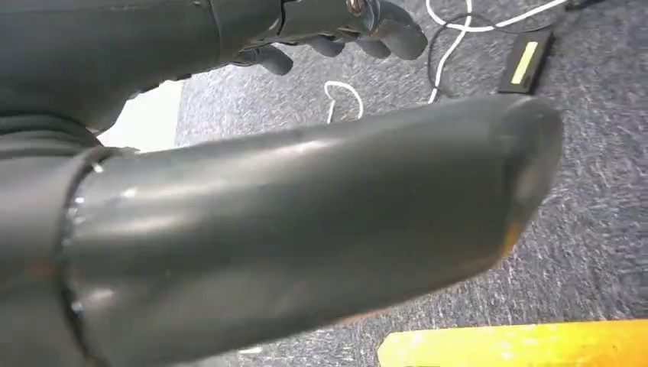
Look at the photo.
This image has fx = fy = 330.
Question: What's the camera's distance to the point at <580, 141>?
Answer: The point at <580, 141> sits about 47.2 centimeters away.

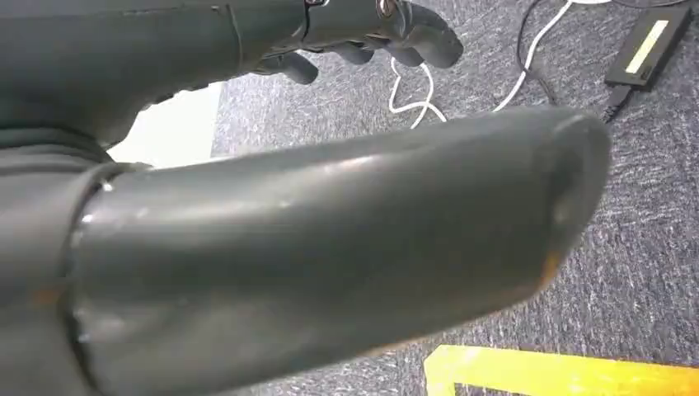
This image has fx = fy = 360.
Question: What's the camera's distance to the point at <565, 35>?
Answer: The point at <565, 35> sits about 56.8 centimeters away.

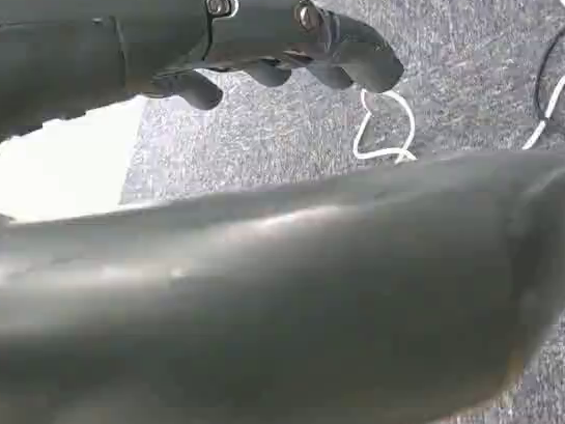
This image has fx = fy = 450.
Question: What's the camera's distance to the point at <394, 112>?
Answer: The point at <394, 112> sits about 69.2 centimeters away.

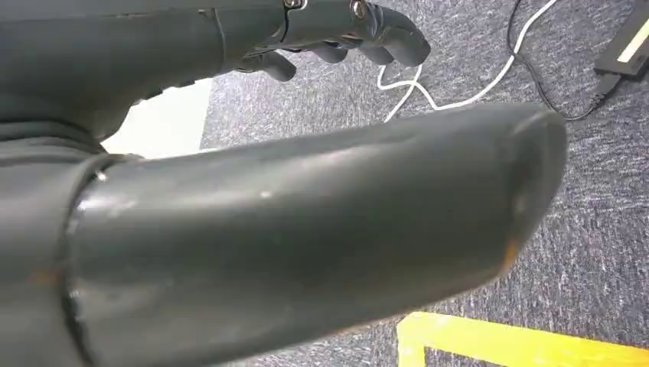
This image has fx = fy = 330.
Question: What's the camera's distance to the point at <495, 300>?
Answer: The point at <495, 300> sits about 49.3 centimeters away.

